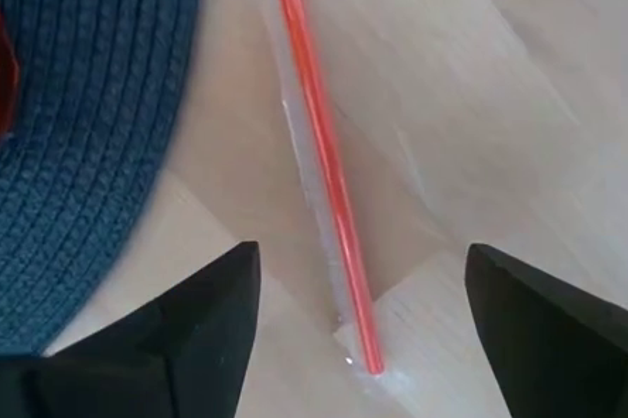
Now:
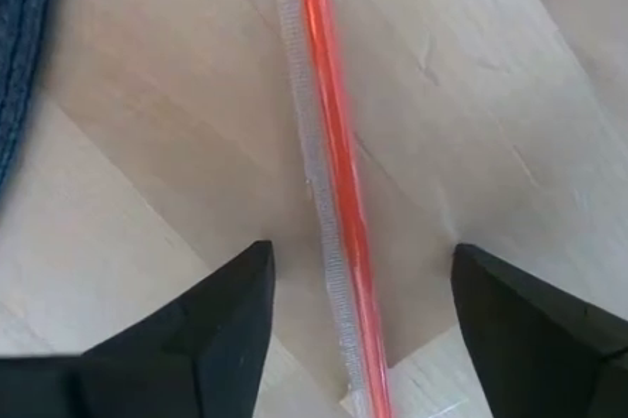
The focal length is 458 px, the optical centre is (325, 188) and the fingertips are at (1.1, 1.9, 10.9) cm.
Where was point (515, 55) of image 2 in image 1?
[459, 26]
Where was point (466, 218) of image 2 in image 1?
[428, 163]
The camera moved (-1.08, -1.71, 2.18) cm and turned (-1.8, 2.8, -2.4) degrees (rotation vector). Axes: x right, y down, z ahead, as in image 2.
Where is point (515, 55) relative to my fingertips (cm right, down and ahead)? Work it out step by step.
In image 1: (459, 26)
Lens distortion: small
Corrected for the turn = (459, 26) rotated by (1.8, -2.8, 2.4) degrees = (443, 17)
Parallax in x = 443 - 515 = -72 px
Pixels from centre = 443 - 325 = 118 px
Depth = (focal length * move right - pixels from centre * move ahead) / parallax = (458 * (-1.08) - 118 * 2.18) / (-72) = (-494.64 - 257.24) / (-72) = -751.88 / (-72) = 10.4 cm
Right of the camera = (x - centre x) * depth / focal length = (515 - 325) * 10.4 / 458 = 4.3 cm
Down from the camera = (y - centre y) * depth / focal length = (55 - 188) * 10.4 / 458 = -3.0 cm
From the fingertips = (right, down, depth) - fingertips = (4.3, -3.0, 10.4) - (1.1, 1.9, 10.9) = (3.2, -4.9, -0.5) cm
Between the fingers? no
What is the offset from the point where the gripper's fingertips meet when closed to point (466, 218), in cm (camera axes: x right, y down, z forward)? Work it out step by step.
In image 1: (428, 163)
Lens distortion: small
Corrected for the turn = (428, 163) rotated by (1.8, -2.8, 2.4) degrees = (406, 153)
Parallax in y = 153 - 218 = -65 px
Pixels from centre = 153 - 188 = -35 px
Depth = (focal length * move down - pixels from centre * move ahead) / parallax = (458 * (-1.71) - (-35) * 2.18) / (-65) = (-783.18 - (-76.3)) / (-65) = -706.88 / (-65) = 10.9 cm
Right of the camera = (x - centre x) * depth / focal length = (466 - 325) * 10.9 / 458 = 3.4 cm
Down from the camera = (y - centre y) * depth / focal length = (218 - 188) * 10.9 / 458 = 0.7 cm
From the fingertips = (right, down, depth) - fingertips = (3.4, 0.7, 10.9) - (1.1, 1.9, 10.9) = (2.3, -1.2, 0.0) cm
Between the fingers? maybe
